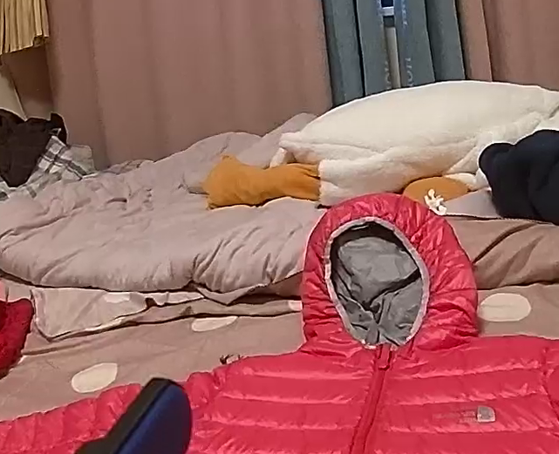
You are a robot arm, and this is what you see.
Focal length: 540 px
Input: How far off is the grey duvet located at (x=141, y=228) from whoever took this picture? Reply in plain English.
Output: From the lens, the grey duvet located at (x=141, y=228) is about 105.4 centimeters away.
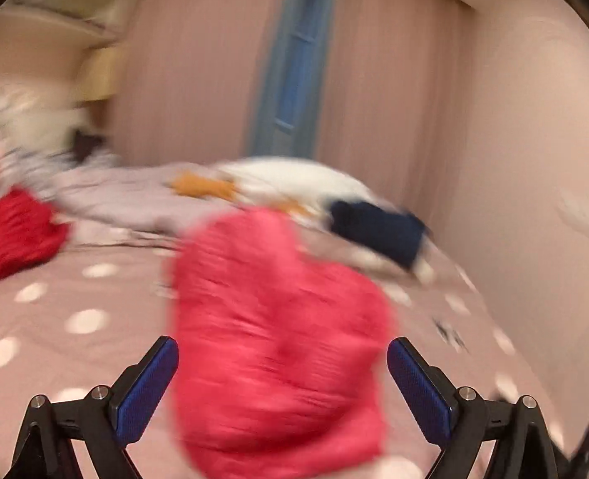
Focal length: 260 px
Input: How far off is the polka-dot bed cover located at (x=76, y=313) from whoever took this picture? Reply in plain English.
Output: From the lens, the polka-dot bed cover located at (x=76, y=313) is about 30.7 centimeters away.
